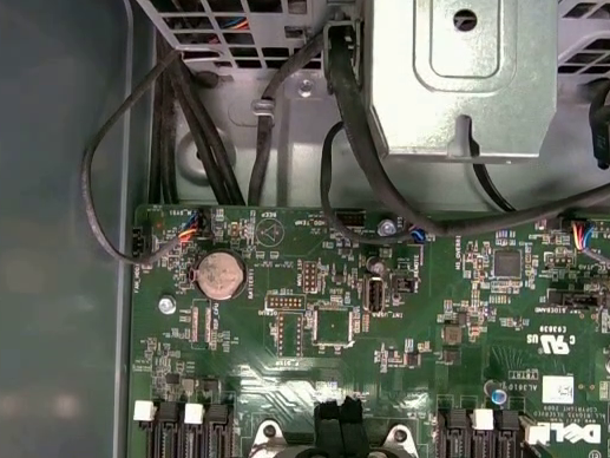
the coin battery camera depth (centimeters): 19.7
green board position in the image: (x=315, y=324)
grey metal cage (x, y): (x=457, y=40)
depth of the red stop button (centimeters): Not in view
